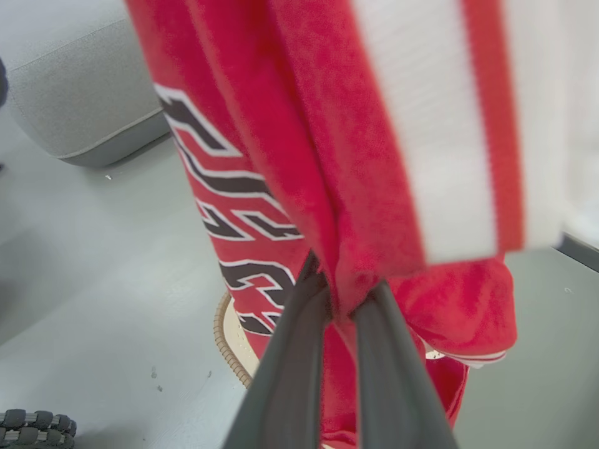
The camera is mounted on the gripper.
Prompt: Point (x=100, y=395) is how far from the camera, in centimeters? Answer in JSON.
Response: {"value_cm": 49.8}

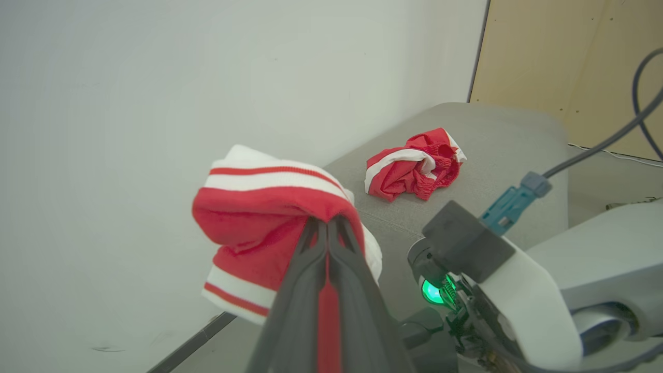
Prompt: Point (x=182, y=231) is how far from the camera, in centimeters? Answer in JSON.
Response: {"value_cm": 47.7}

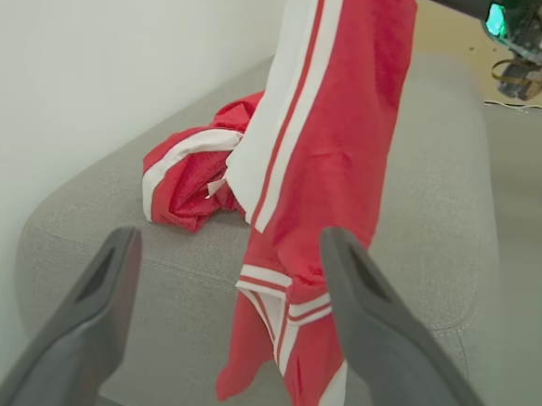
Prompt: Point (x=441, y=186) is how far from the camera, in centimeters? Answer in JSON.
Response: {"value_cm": 55.2}

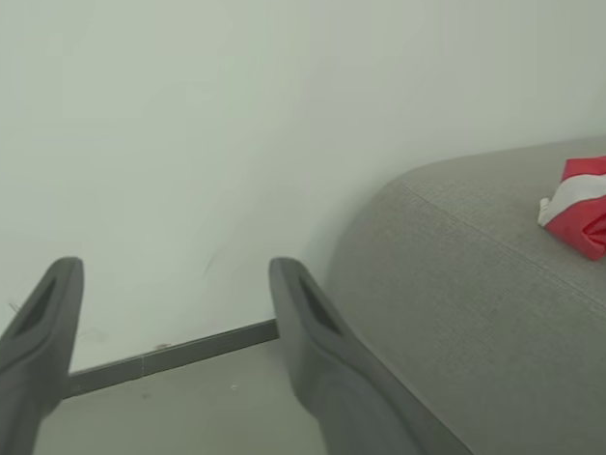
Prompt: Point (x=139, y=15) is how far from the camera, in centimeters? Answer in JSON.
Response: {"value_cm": 40.3}

